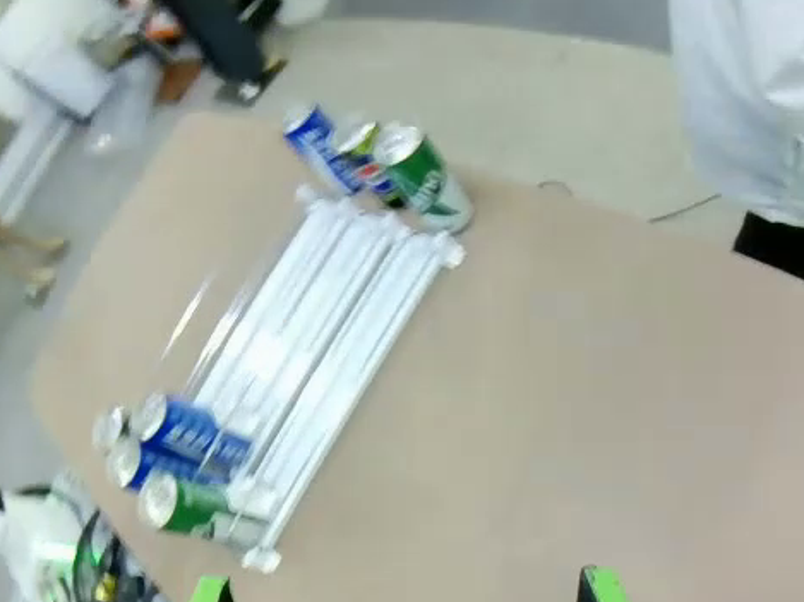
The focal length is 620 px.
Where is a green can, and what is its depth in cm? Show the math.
Location: (432, 192)
Opposite edges: (404, 192), (444, 163)
Apparent size = √((444 - 404)² + (192 - 163)²) = 49 px
Physical size ≈ 4.8 cm
Distance from the camera = focal length × physical size / apparent size = 620 × 4.8 / 49 = 60.7 cm
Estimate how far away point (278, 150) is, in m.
0.834
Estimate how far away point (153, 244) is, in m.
0.913
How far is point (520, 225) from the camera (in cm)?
61.1
